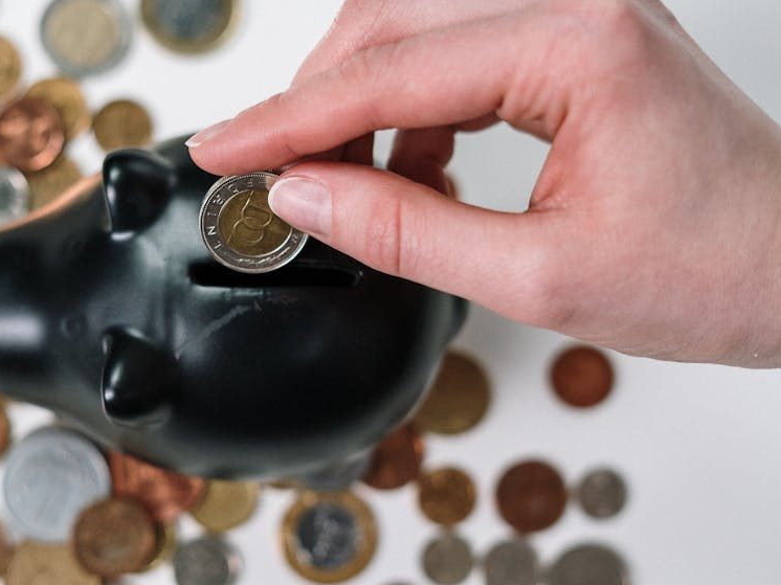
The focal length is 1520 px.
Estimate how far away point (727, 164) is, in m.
0.303
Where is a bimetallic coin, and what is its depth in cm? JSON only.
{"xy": [247, 225], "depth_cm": 31.6}
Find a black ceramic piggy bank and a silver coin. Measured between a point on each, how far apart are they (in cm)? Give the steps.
Black ceramic piggy bank: at (201, 333), depth ~ 31.8 cm
Silver coin: at (52, 481), depth ~ 39.8 cm
Gap across the image ~ 5.6 cm
Depth gap = 39.8 - 31.8 = 8.0 cm
Distance = sqrt(gap across the image**2 + depth gap**2) = sqrt(5.6**2 + 8.0**2) = 9.8 cm
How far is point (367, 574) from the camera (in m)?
0.397
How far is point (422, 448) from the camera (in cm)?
39.7
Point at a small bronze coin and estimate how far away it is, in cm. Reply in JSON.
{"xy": [454, 396], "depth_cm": 39.5}
